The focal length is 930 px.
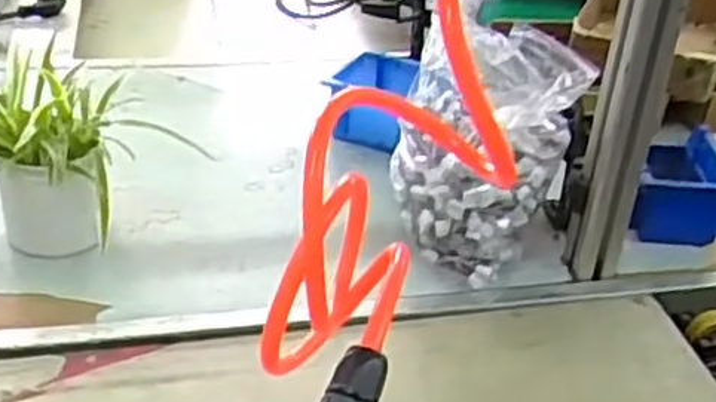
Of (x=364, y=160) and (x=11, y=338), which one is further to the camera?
(x=364, y=160)

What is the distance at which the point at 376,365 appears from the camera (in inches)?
13.90

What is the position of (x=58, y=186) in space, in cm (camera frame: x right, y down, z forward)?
(-25.1, -1.2, 79.1)

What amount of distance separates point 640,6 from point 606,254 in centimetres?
23.8

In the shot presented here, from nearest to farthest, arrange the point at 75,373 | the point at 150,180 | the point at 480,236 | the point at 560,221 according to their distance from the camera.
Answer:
1. the point at 75,373
2. the point at 480,236
3. the point at 560,221
4. the point at 150,180

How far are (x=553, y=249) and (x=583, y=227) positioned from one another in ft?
0.203

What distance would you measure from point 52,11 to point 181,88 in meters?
0.304

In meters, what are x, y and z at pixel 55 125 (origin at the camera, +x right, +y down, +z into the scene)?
(-0.254, -0.064, 0.796)

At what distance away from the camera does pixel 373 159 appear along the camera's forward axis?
101.5 centimetres

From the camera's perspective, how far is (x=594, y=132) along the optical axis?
80.5 centimetres

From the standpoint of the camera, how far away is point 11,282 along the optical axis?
0.830 metres

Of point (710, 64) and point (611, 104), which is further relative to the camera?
point (710, 64)

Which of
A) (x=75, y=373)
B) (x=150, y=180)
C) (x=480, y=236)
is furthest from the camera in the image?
(x=150, y=180)

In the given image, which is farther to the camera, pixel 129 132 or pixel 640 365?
pixel 129 132

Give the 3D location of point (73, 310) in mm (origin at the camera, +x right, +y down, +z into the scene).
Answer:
(-239, 92, 790)

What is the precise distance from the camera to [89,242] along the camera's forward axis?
2.703 ft

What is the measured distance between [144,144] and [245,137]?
0.114 metres

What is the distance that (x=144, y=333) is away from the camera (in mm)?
770

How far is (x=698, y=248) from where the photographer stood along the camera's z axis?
90.8 cm

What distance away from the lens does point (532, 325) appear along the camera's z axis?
0.800 metres

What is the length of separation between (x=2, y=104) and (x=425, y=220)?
0.379 metres

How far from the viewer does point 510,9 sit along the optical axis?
1493 millimetres

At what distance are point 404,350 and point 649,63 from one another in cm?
30.9
